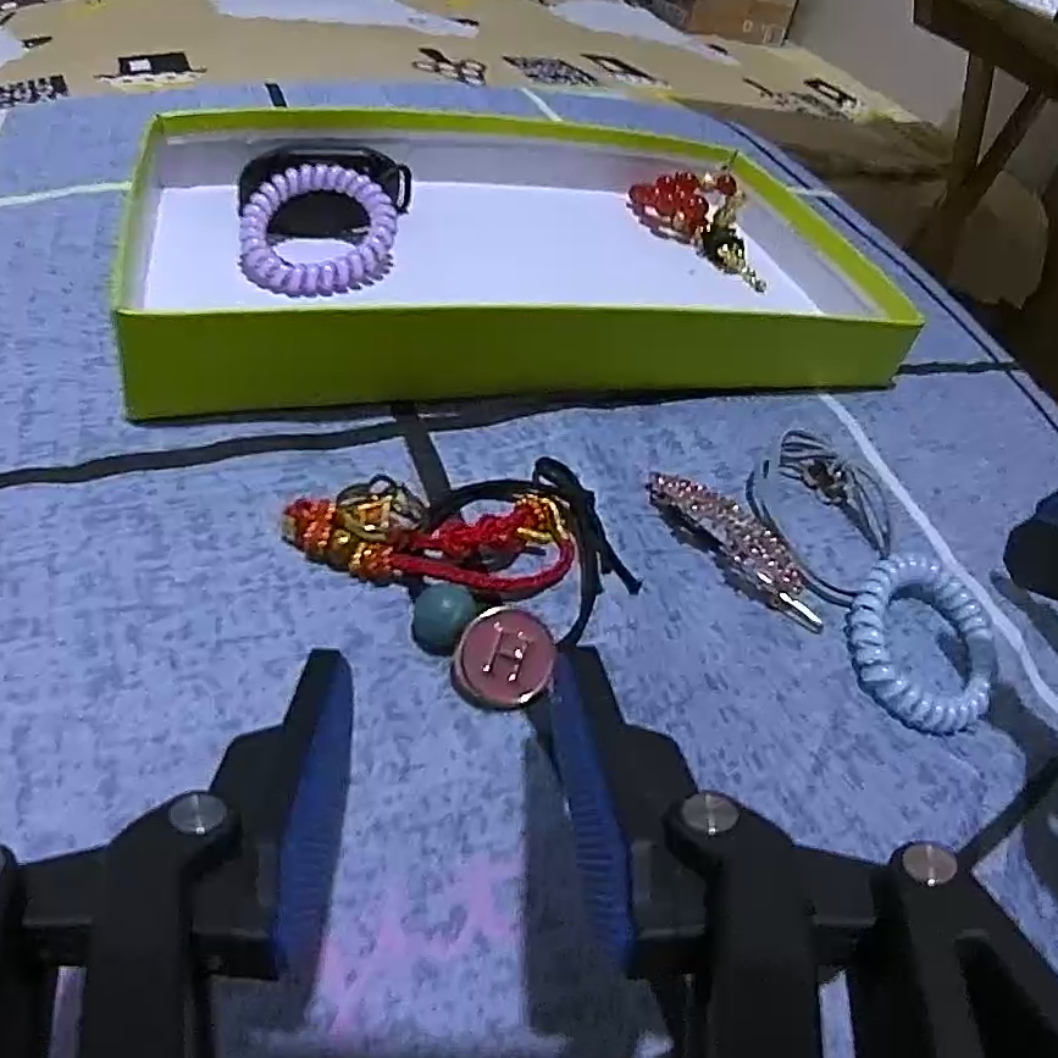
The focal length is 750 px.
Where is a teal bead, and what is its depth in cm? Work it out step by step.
Pixel: (442, 609)
Opposite edges: (418, 646), (460, 586)
Apparent size = sqrt((460 - 418)**2 + (646 - 586)**2) = 73 px
Real size ~ 1.5 cm
Depth = focal length * real size / apparent size = 750 * 1.5 / 73 = 15.4 cm
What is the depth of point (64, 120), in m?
0.322
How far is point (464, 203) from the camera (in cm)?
29.9
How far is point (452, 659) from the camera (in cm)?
14.9
